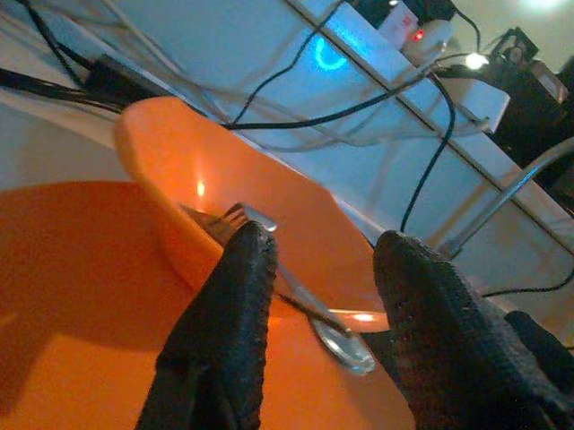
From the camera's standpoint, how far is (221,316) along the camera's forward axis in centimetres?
6.3

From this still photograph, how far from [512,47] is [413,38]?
1.174ft

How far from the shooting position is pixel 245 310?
0.064 metres

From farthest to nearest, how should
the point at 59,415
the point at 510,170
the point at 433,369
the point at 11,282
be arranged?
the point at 510,170 → the point at 11,282 → the point at 59,415 → the point at 433,369

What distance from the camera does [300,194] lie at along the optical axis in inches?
12.09

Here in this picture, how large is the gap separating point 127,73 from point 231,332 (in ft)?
1.321

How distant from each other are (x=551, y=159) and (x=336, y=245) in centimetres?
40.1

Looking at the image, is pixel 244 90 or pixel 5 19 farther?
pixel 244 90

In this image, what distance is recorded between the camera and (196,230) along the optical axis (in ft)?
0.402

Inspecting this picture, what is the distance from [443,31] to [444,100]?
8.7 cm

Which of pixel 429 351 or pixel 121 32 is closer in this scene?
pixel 429 351

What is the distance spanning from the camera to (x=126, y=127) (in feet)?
0.540

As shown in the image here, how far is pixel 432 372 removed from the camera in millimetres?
64

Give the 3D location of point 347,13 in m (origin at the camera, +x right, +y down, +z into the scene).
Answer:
(0.067, -0.239, 0.419)

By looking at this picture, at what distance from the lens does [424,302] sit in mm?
71

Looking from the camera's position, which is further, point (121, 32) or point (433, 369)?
point (121, 32)

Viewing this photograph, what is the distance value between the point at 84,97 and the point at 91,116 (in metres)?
0.017

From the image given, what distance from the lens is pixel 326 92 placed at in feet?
1.573

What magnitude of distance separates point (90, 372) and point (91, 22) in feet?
1.334

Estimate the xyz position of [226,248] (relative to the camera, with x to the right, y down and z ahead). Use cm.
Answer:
(-1.5, 0.7, 8.6)

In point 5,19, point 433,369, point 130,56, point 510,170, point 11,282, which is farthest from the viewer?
point 510,170

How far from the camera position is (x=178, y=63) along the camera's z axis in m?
0.429

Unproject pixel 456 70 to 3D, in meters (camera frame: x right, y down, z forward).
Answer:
(0.232, -0.205, 0.497)
